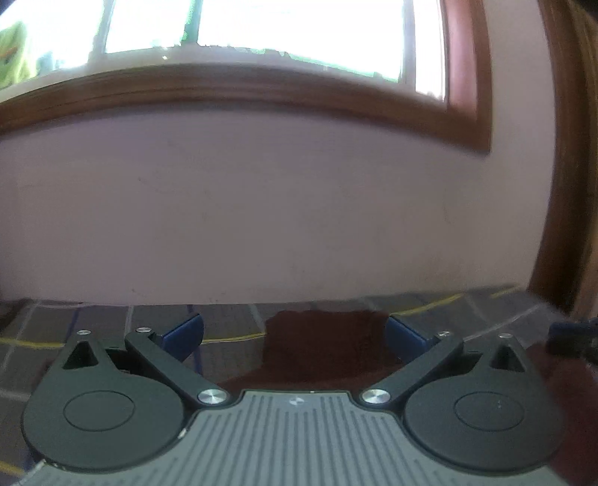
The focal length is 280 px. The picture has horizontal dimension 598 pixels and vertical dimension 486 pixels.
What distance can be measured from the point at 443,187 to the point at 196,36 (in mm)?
610

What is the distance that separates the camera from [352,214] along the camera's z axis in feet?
1.67

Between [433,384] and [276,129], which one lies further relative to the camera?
[276,129]

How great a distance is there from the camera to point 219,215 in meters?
0.44

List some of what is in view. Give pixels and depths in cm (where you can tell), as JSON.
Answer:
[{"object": "plain wall", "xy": [261, 209], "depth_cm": 45.7}, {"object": "wood-framed window", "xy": [261, 86]}]

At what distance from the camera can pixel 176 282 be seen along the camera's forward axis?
44.7 cm

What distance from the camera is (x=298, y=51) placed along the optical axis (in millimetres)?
439

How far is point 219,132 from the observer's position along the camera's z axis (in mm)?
401

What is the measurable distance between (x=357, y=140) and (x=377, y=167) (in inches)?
2.52

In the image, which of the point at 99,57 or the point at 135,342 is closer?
the point at 135,342

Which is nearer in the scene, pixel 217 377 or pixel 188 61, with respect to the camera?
pixel 217 377

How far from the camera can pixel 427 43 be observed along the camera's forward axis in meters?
0.49

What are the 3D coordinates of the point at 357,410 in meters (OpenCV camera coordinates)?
(0.014, 0.037, 0.056)

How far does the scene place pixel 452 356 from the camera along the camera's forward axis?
7.6 cm

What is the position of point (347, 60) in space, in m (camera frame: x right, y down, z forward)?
(0.102, -0.389, 0.468)

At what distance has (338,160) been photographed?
471mm

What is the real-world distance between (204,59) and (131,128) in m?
0.18

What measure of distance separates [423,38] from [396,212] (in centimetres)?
46.4
